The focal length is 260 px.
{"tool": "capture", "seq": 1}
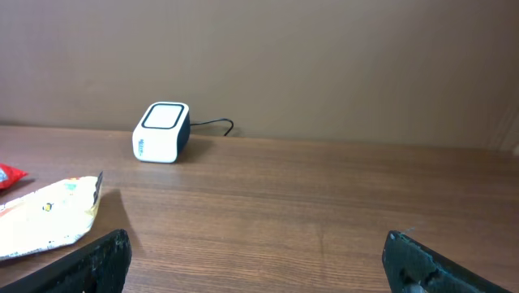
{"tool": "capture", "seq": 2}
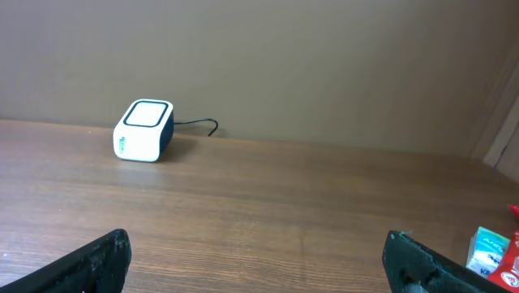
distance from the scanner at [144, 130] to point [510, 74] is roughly 77.9 cm
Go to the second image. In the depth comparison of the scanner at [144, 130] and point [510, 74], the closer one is the scanner at [144, 130].
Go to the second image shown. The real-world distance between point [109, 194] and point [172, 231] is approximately 13.7 cm.
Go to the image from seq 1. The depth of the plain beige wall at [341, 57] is 54.9 cm.
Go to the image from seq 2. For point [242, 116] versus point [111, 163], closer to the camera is point [111, 163].
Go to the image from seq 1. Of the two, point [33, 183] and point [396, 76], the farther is point [396, 76].
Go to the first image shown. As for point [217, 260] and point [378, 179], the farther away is point [378, 179].
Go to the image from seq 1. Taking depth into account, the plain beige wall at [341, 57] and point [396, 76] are 12.7 cm apart.
